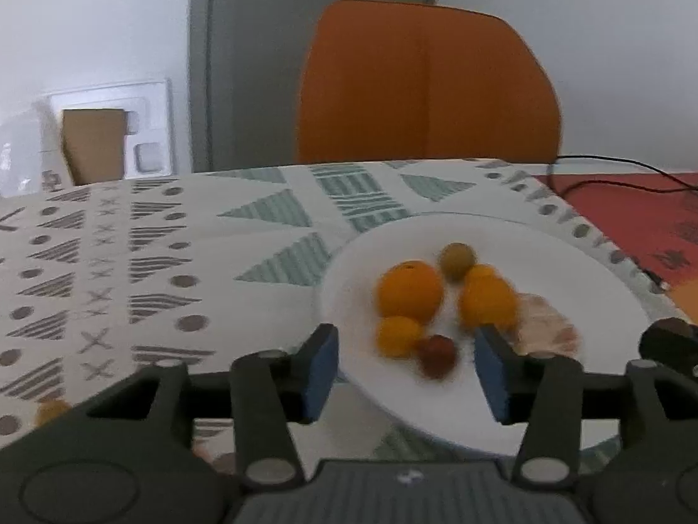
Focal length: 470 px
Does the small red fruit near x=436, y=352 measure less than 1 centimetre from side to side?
no
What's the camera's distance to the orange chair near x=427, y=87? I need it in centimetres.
~76.4 centimetres
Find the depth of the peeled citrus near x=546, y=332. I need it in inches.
~10.7 inches
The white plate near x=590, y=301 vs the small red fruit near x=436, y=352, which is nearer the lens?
the small red fruit
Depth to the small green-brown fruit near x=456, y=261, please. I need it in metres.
~0.318 metres
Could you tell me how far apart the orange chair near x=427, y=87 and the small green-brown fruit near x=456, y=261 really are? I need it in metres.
~0.514 metres
